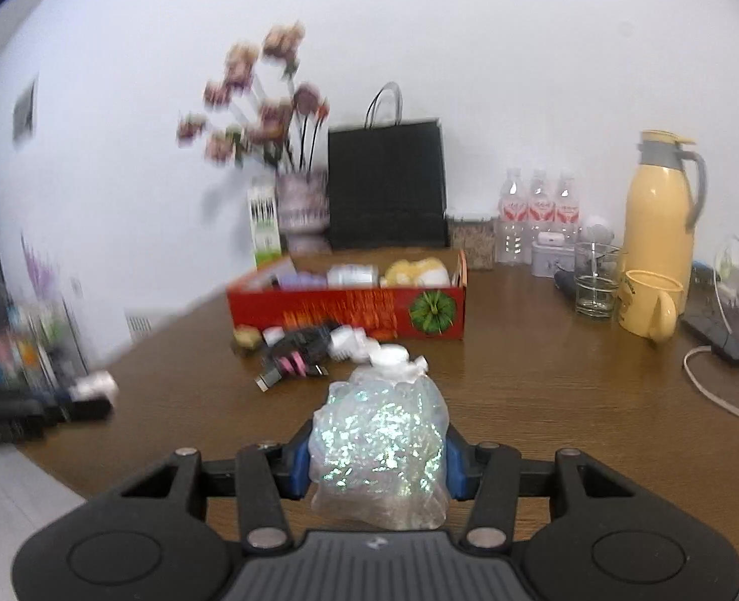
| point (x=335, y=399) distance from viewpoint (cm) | 12.8 |
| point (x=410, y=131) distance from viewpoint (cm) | 72.5 |
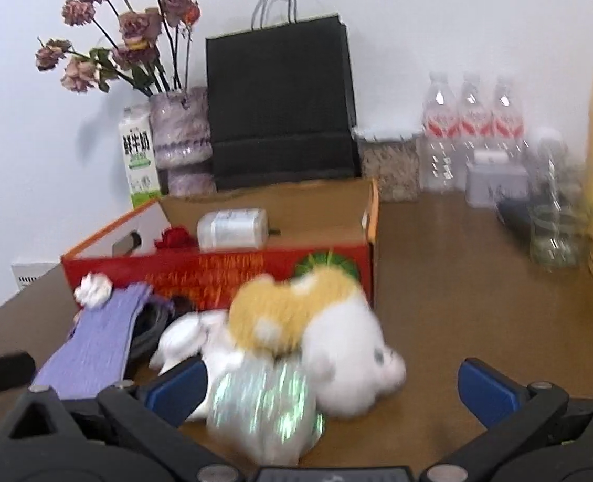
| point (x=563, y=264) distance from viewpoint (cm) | 35.6 |
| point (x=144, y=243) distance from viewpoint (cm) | 52.1 |
